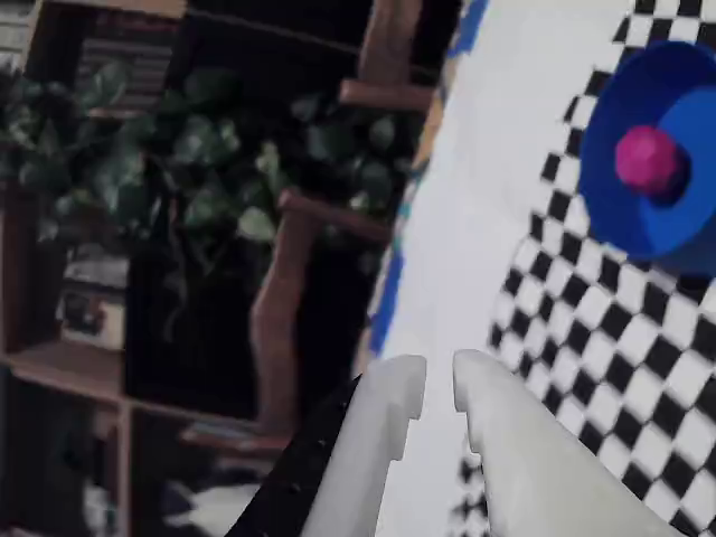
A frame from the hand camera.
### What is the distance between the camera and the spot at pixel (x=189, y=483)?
134 centimetres.

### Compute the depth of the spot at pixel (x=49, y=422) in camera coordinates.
129 centimetres.

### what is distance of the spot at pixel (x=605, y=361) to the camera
29 centimetres.

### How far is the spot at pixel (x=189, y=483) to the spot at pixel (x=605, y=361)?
131 centimetres.

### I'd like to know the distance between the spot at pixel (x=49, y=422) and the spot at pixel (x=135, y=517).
33 centimetres.

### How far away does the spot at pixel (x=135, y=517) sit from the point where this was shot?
129 centimetres.

